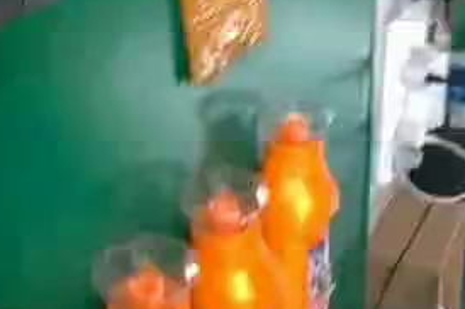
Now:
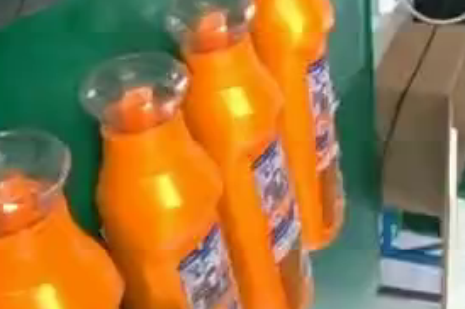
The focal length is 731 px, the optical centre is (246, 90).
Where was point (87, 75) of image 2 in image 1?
[101, 255]
